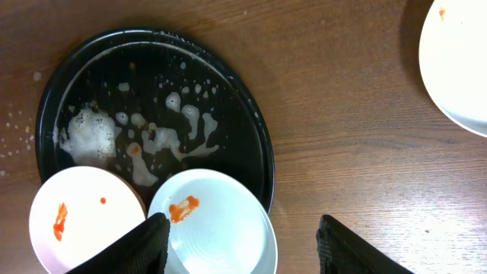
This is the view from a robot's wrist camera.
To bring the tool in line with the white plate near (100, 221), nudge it left.
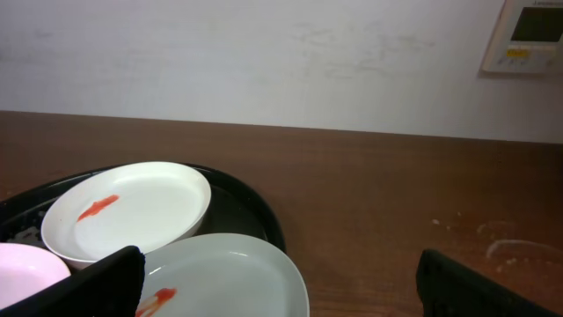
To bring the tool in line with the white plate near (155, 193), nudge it left.
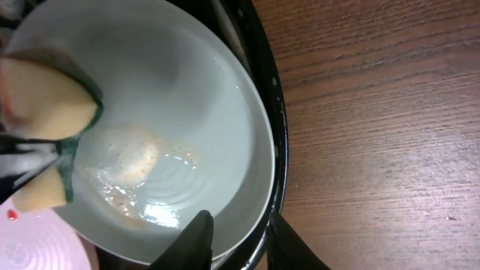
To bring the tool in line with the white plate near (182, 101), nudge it left.
